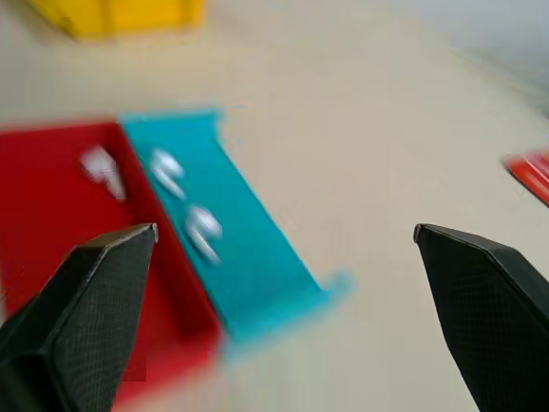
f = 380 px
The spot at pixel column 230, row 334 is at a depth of 172 mm.
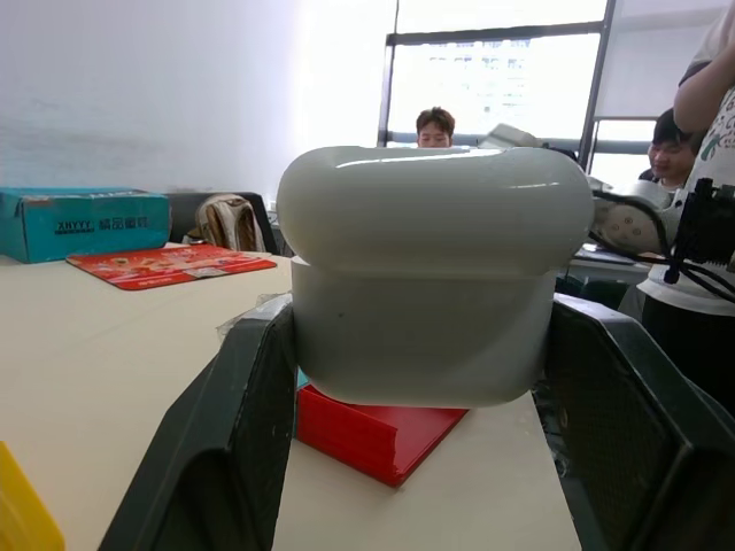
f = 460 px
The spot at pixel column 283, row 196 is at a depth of 78 mm.
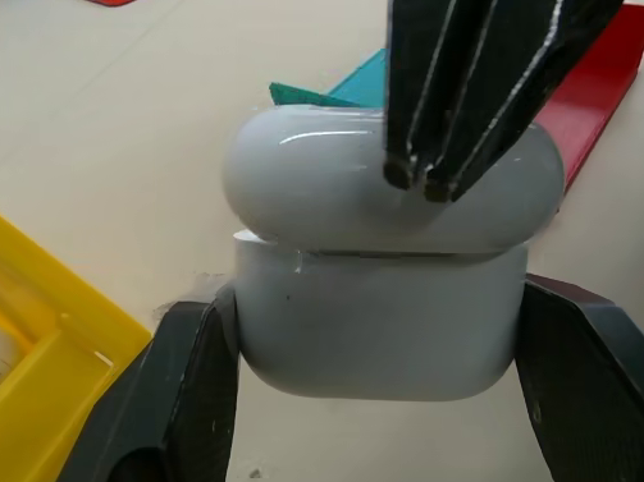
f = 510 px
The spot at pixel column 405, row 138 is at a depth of 61 mm.
